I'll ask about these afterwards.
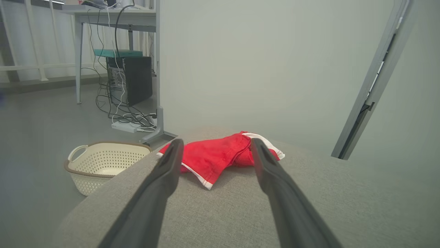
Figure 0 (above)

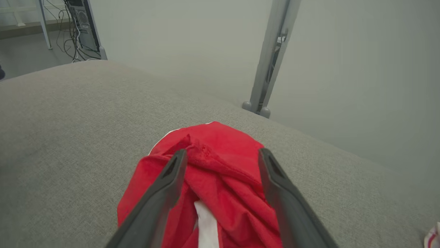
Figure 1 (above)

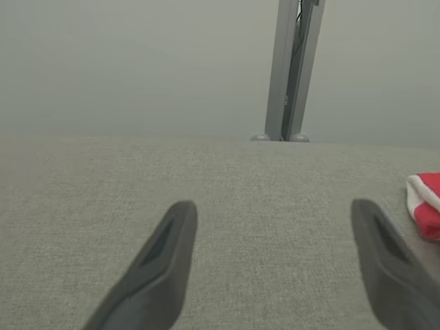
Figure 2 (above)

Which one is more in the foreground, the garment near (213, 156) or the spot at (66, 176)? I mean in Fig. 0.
The garment near (213, 156).

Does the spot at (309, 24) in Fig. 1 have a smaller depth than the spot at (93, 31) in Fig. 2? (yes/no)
Yes.

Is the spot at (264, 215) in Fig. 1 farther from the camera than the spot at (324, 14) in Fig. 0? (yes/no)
No.

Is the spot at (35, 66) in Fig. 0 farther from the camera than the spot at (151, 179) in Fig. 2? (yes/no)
Yes.

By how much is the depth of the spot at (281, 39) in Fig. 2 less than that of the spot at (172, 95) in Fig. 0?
0.333 m.

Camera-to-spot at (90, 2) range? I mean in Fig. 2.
0.604 m.

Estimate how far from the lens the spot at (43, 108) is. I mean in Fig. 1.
0.311 m.

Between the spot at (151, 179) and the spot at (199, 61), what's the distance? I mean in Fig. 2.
0.363 m.

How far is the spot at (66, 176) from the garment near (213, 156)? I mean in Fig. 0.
0.773 m.

